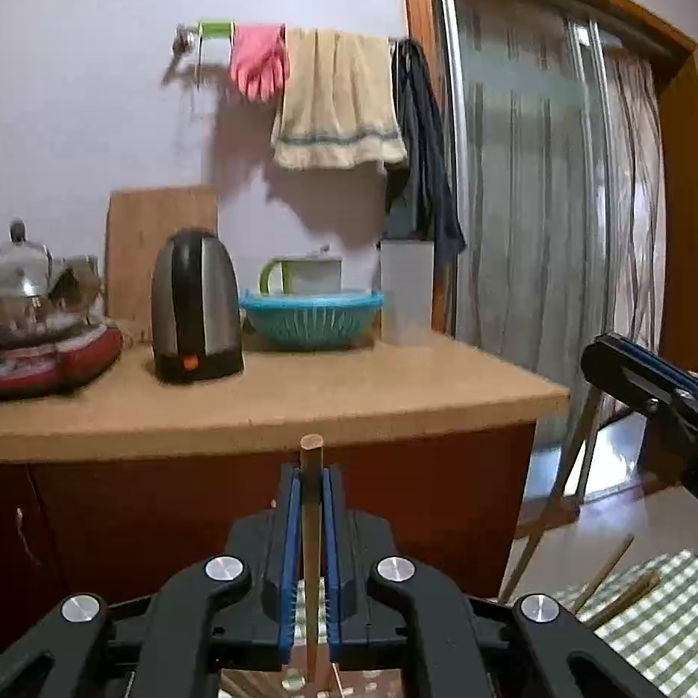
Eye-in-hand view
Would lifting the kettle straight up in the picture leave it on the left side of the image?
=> yes
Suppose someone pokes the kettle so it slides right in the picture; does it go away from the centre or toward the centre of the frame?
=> toward the centre
